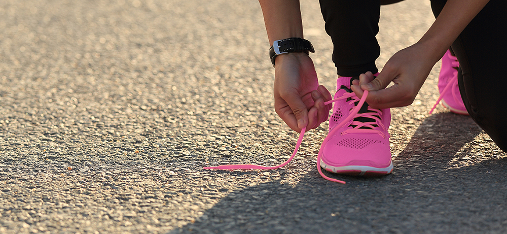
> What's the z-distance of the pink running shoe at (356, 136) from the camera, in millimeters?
Roughly 987 millimeters.
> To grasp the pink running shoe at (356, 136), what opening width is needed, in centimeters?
Roughly 8.8 centimeters.
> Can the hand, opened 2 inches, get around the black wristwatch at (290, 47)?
Yes.
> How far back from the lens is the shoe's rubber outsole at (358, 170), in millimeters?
Roughly 953 millimeters.
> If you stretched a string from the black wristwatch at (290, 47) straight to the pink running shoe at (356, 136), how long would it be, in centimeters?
Roughly 15.4 centimeters.
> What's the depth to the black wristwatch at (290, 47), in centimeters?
Roughly 101.3 centimeters.
